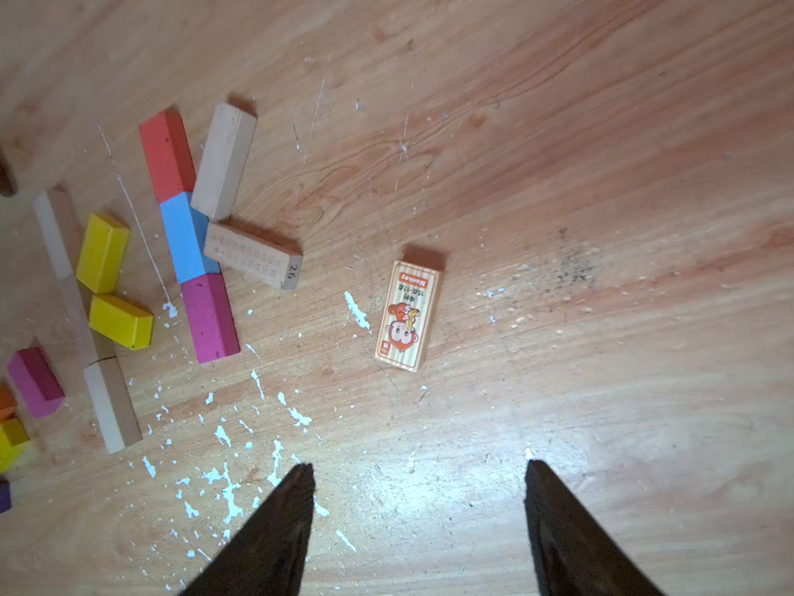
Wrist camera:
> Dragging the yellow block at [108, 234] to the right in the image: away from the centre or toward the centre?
toward the centre
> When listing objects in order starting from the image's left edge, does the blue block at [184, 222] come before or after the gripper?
before
